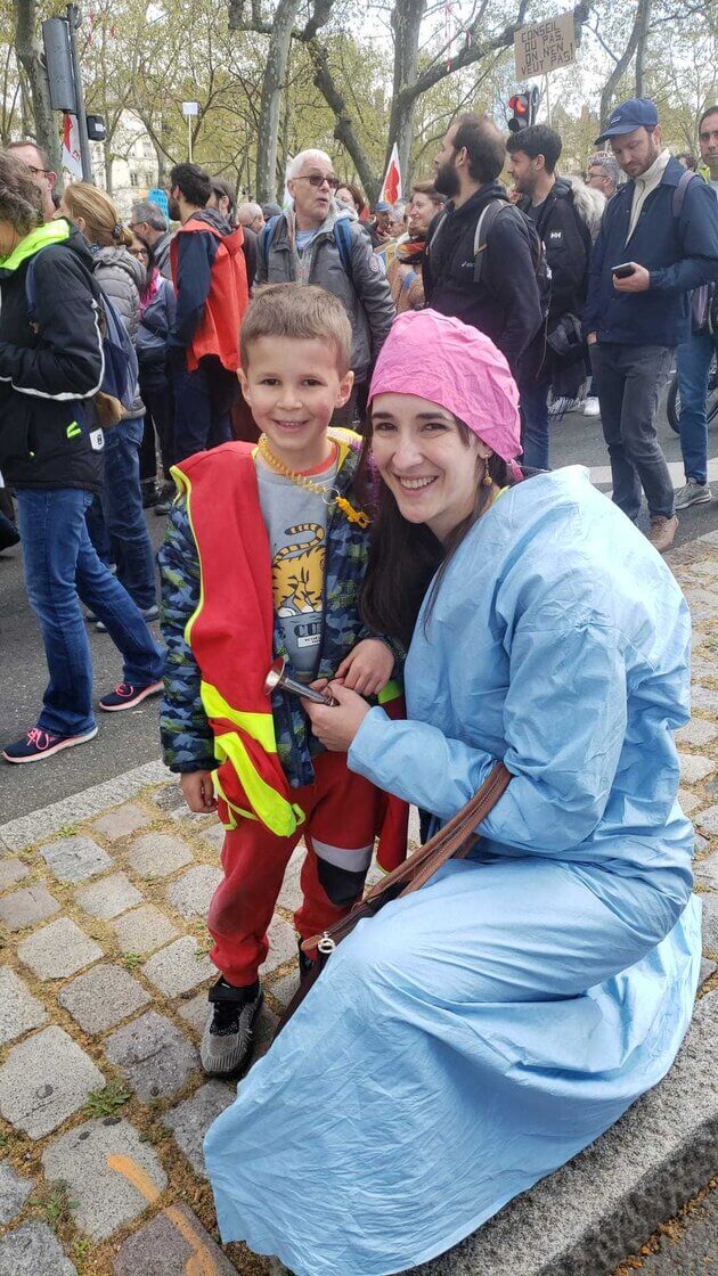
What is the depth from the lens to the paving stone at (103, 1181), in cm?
193.3
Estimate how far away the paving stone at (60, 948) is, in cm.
255.5
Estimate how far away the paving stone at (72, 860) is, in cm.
293.9
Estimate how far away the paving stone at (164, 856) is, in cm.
294.3
